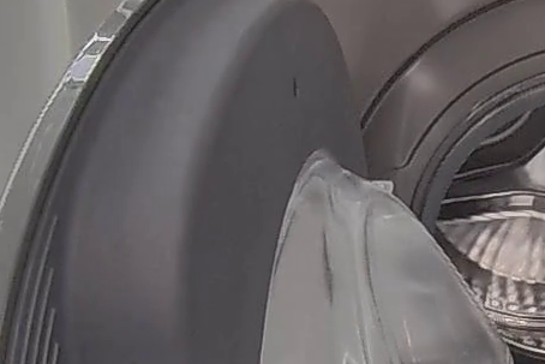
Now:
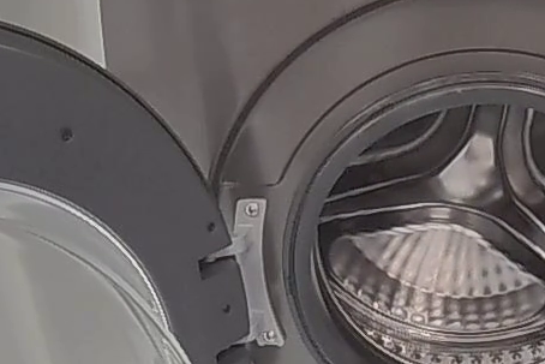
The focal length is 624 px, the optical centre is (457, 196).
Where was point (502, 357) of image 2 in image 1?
out of view
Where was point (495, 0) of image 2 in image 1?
out of view
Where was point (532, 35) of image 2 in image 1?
out of view
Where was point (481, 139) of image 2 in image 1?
out of view
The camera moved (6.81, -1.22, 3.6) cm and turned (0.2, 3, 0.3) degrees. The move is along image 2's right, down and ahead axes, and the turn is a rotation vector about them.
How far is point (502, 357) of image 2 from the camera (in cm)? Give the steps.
Match in image 1: out of view, so can't triangulate
Depth ~ 62.8 cm
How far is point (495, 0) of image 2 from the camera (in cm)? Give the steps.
Match in image 1: out of view, so can't triangulate
Depth ~ 42.3 cm
